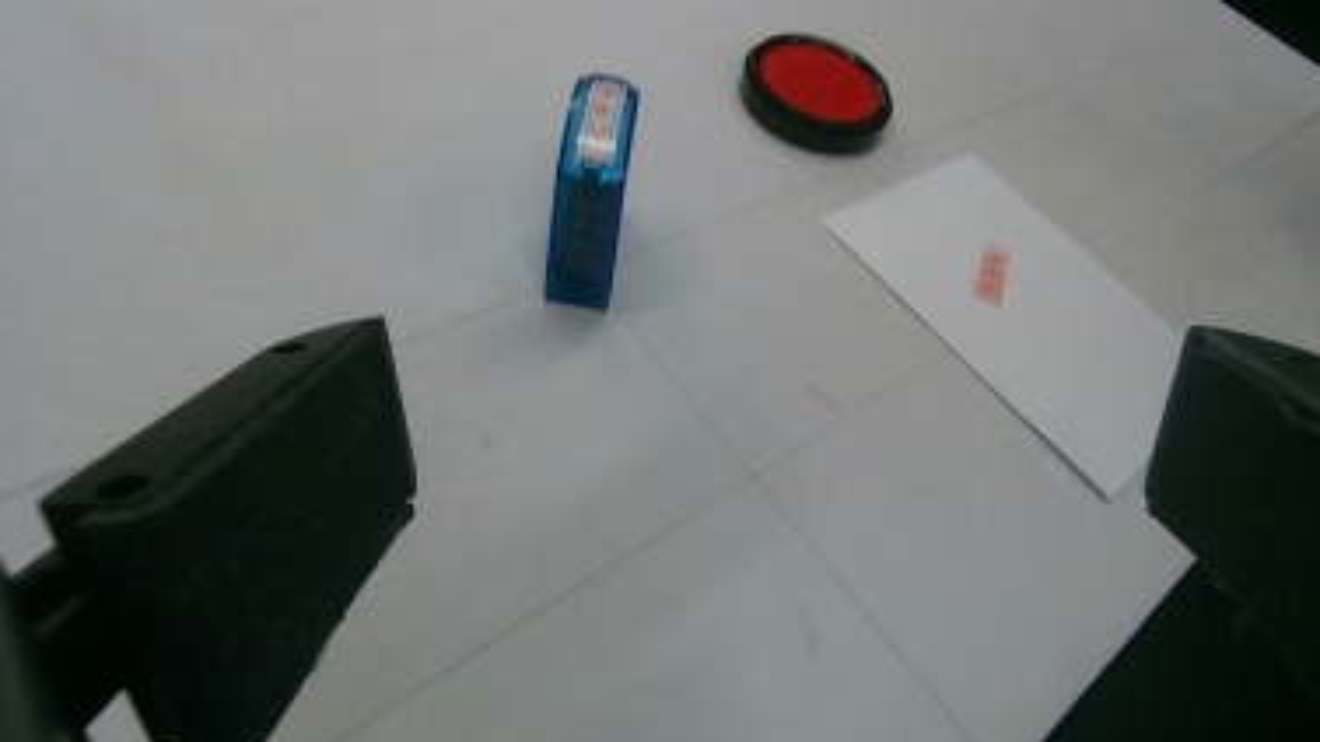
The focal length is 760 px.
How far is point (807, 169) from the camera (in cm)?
31.8
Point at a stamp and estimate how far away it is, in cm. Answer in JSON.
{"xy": [586, 194], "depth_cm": 21.3}
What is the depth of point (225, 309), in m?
0.22
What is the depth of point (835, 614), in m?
0.21
